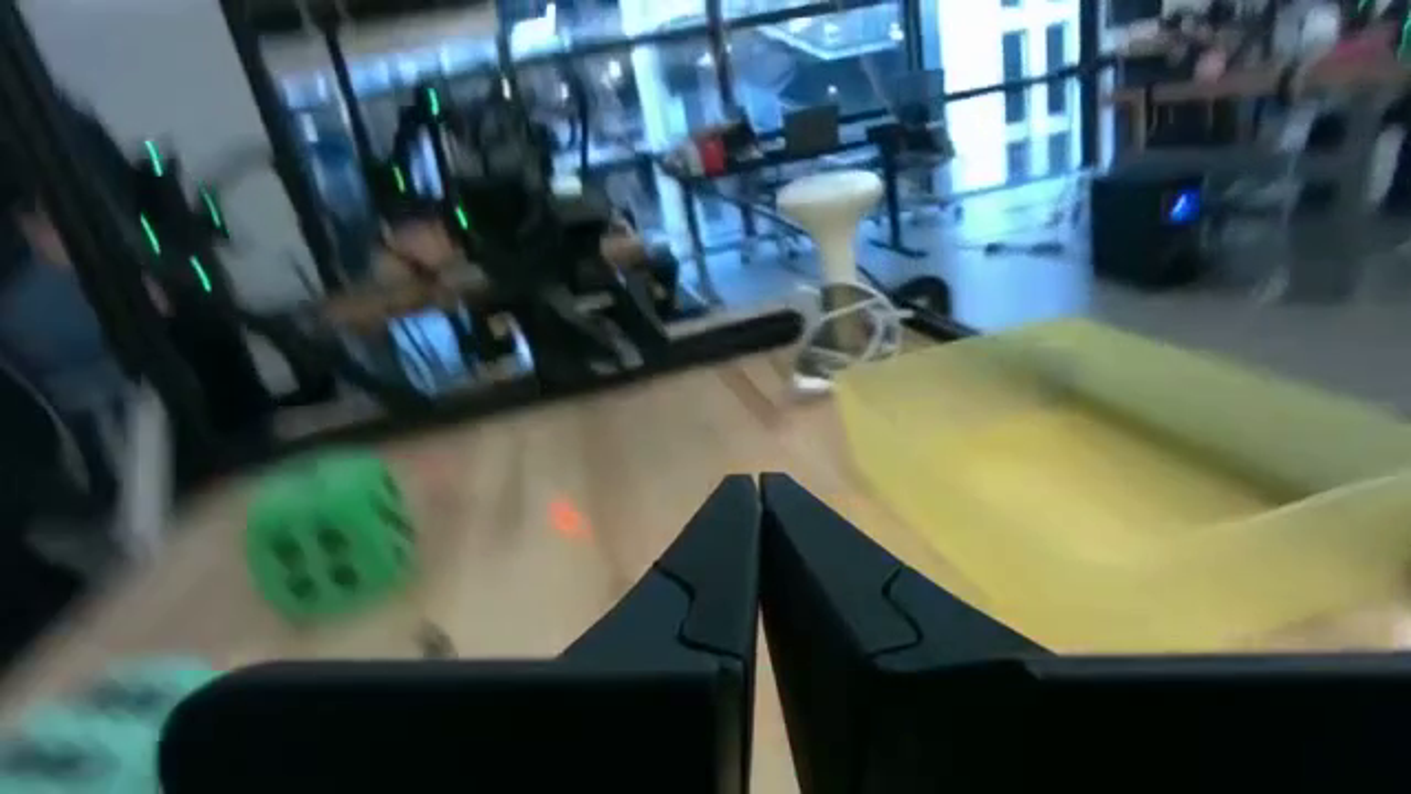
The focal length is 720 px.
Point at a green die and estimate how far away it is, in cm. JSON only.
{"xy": [331, 550], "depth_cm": 43.1}
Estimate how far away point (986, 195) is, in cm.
460.4
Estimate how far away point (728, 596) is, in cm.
6.9
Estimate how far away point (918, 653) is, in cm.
5.8
